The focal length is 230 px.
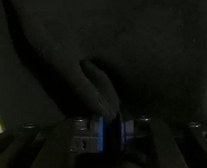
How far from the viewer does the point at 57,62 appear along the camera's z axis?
5.31 inches

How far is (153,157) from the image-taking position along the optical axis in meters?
0.070

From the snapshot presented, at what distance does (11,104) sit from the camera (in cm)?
13.6

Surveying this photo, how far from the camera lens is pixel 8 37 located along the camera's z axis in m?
0.149

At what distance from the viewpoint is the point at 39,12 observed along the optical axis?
0.144 m

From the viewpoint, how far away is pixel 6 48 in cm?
14.6

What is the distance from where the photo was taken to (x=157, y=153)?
0.069m

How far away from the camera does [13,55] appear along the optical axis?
14.5cm
